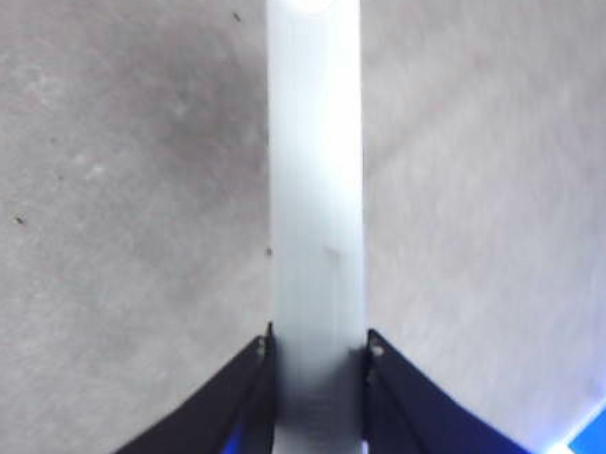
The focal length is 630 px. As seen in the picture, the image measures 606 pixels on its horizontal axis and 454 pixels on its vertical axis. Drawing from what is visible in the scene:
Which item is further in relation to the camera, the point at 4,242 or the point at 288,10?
the point at 4,242

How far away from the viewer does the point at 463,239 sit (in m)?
0.294

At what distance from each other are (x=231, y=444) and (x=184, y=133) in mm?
239

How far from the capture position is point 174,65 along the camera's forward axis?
0.317m

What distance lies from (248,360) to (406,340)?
187 millimetres

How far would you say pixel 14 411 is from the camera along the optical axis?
11.91 inches

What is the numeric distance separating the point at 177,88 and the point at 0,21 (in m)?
0.100

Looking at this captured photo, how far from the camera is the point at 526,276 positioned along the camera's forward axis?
0.289 metres

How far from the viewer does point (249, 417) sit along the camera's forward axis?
0.334ft

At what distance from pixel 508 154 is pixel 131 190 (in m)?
0.182

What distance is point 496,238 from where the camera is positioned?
293 mm

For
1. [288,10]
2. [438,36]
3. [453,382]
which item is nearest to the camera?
[288,10]

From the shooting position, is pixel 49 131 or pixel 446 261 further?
pixel 49 131

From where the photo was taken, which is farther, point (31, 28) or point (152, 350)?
point (31, 28)

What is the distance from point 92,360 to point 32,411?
0.119 feet

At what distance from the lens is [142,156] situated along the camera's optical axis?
0.313m

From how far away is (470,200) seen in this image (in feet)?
0.971

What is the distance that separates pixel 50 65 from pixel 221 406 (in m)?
0.276

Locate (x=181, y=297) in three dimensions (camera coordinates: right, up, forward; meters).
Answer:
(-0.058, -0.034, 0.302)

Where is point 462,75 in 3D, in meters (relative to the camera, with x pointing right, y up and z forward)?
(0.077, 0.073, 0.304)

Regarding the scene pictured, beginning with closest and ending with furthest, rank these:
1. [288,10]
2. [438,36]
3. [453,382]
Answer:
[288,10], [453,382], [438,36]

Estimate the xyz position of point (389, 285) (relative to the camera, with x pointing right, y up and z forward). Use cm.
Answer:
(4.1, -2.7, 29.5)

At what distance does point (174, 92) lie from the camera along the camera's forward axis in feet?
1.035
